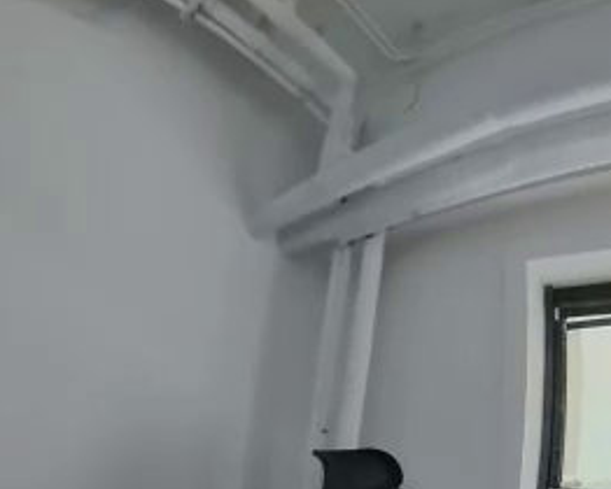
1. How far are the point at (353, 52) and the point at (106, 315) from each other? Report lengths in feet. Digits only.
6.9
2. Estimate how far the point at (113, 131) lies from the point at (87, 287) in the physical scene. Report lengths in feet. Digits only.
2.3
3. Work out whether the point at (87, 287) or the point at (439, 254) is the more distant one.
point at (439, 254)
4. Looking at this photo, what's the depth of the point at (511, 445)? Report lengths in feet. Digits only.
3.0
5. Can you tell if the point at (113, 131) is closer to the camera than the point at (607, 487)?
No.
6. Distance of the point at (106, 315) from camera < 2 ft?
No.
7. Give me the direct distance from the point at (607, 487) to the point at (511, 445). Report lengths in feet. Digits only.
1.7
8. The point at (353, 52) closer than 5 ft to the lens?
No.
